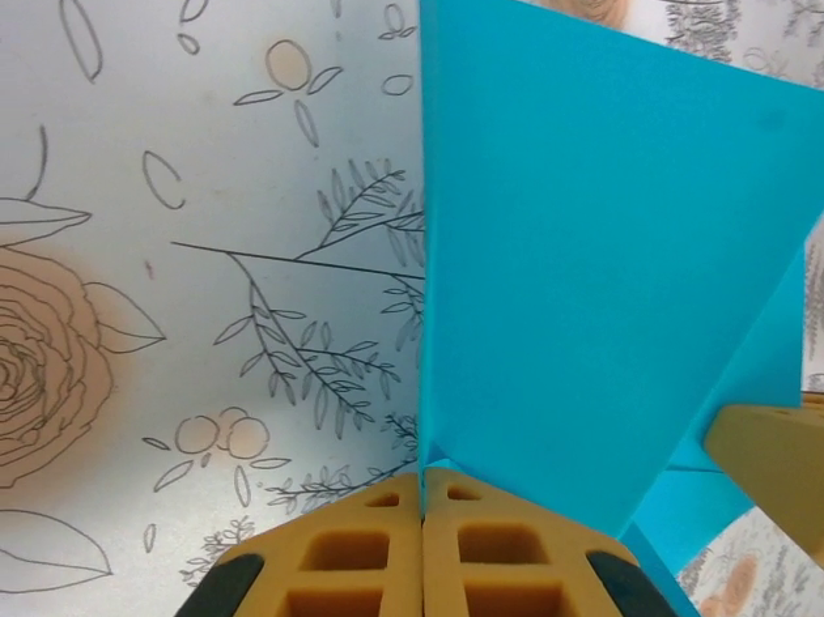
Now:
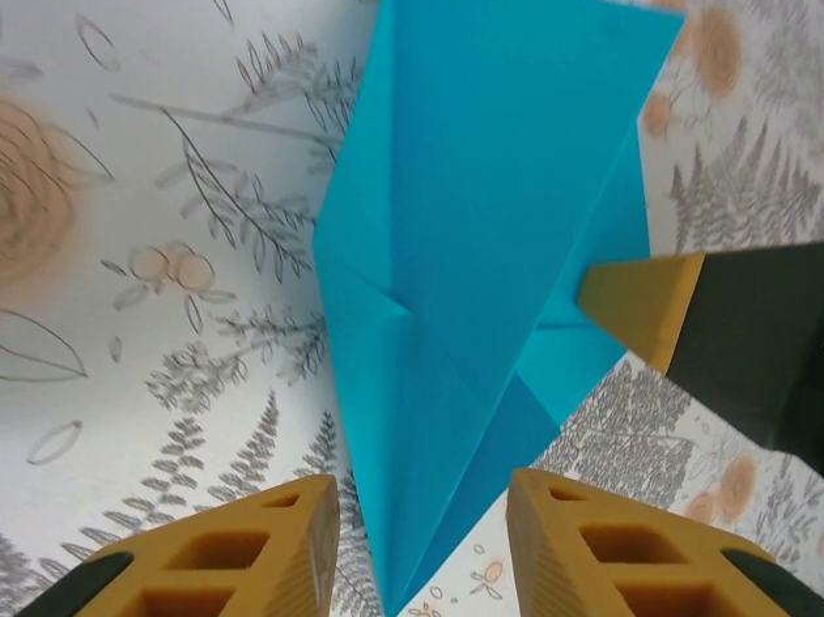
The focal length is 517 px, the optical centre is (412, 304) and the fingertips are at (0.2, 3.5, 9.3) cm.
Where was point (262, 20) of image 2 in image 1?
[350, 145]
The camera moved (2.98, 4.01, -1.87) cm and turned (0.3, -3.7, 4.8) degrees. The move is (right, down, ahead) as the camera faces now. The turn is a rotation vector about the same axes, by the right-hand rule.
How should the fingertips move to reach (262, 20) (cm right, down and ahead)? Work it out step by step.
Same point in image 1: (350, 145)
Lens distortion: small
Corrected for the turn = (350, 145) rotated by (-0.3, 3.7, -4.8) degrees = (371, 153)
Shift in y = 153 - 20 = 133 px
Pixels from centre = 153 - 304 = -151 px
Depth = (focal length * move down - pixels from centre * move ahead) / shift = (517 * 4.01 - (-151) * (-1.87)) / 133 = (2073.17 - 282.37) / 133 = 1790.8 / 133 = 13.5 cm
Right of the camera = (x - centre x) * depth / focal length = (262 - 412) * 13.5 / 517 = -3.9 cm
Down from the camera = (y - centre y) * depth / focal length = (20 - 304) * 13.5 / 517 = -7.4 cm
From the fingertips = (right, down, depth) - fingertips = (-3.9, -7.4, 13.5) - (0.2, 3.5, 9.3) = (-4.1, -10.9, 4.2) cm
Between the fingers? no
